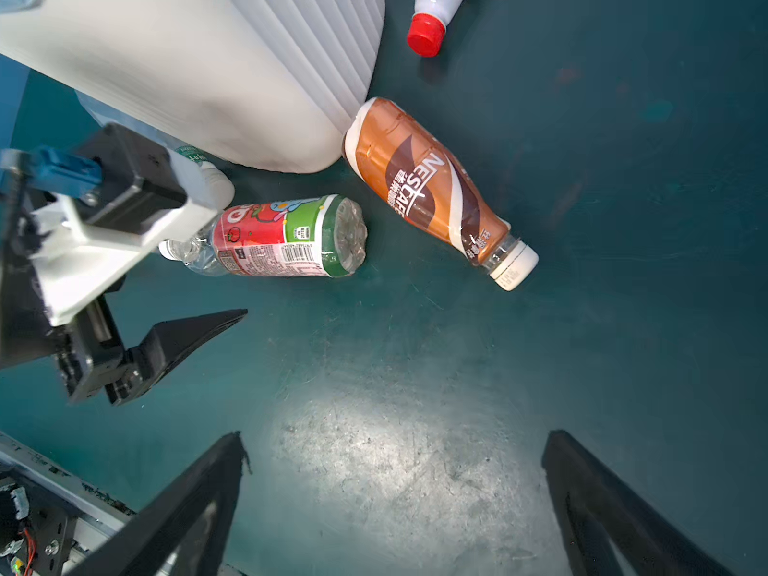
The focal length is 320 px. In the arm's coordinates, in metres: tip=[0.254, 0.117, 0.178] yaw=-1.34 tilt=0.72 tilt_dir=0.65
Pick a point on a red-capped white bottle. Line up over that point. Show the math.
Red-capped white bottle: at (426, 44)
Spot straight below the gripper: (458, 375)
Offset right in the image ~ -0.013 m
Offset up in the image ~ 0.256 m
Image right, in the arm's axes = (cos(yaw), sin(yaw)) = (cos(-1.34), sin(-1.34)) = (0.229, -0.973)
Image up, in the arm's axes = (-sin(yaw), cos(yaw)) = (0.973, 0.229)
Move = offset right * image right + offset up * image up = -0.013 * (0.229, -0.973) + 0.256 * (0.973, 0.229) = (0.246, 0.071) m
Target = tip + move = (0.254, 0.117) + (0.246, 0.071) = (0.500, 0.188) m
Distance to move = sqrt(0.246**2 + 0.071**2) = 0.256 m
Lined up to begin with (within 0.02 m)? 0.256 >= 0.02, so no
